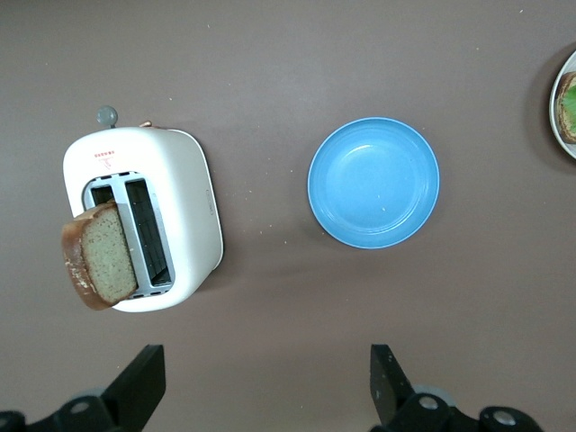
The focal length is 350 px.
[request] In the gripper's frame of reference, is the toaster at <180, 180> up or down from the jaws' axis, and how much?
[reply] 0.087 m up.
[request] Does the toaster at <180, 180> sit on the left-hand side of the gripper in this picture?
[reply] Yes.
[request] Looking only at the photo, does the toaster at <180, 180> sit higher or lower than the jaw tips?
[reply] Higher.
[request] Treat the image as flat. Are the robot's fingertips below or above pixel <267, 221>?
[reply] Below.
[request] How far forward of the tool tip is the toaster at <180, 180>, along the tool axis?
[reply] 0.264 m.
